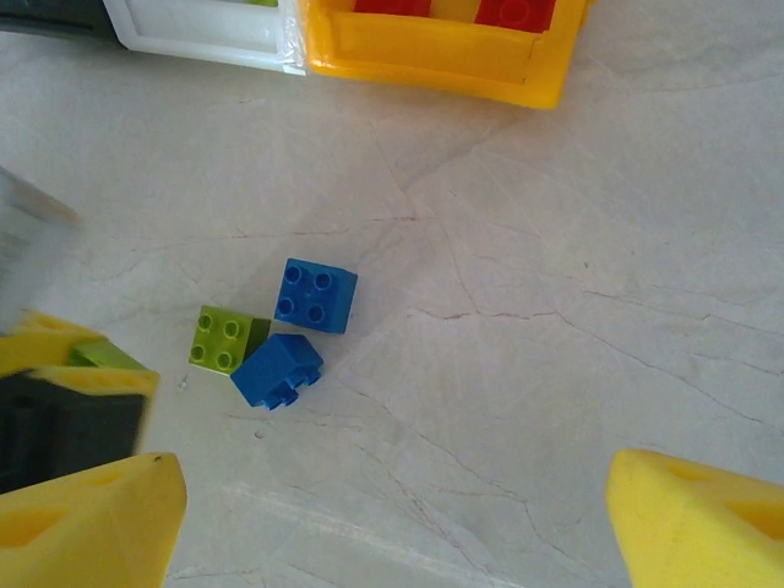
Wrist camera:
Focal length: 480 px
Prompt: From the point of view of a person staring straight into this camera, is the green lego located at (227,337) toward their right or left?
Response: Right

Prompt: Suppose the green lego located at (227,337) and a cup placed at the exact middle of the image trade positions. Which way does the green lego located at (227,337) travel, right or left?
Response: Right

